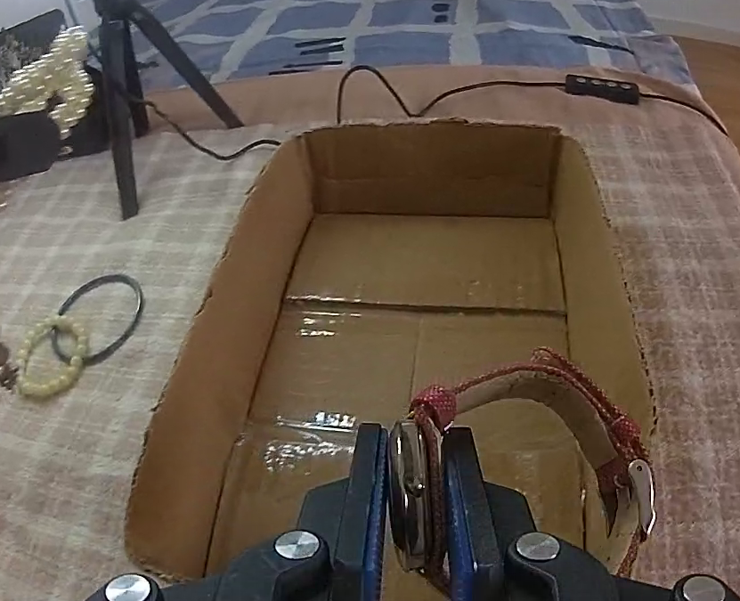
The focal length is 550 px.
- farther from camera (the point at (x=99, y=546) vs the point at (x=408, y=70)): point at (x=408, y=70)
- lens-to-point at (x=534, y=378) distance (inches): 4.6
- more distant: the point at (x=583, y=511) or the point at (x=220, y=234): point at (x=220, y=234)
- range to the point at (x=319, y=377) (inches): 10.7
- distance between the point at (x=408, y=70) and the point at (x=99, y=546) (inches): 18.6
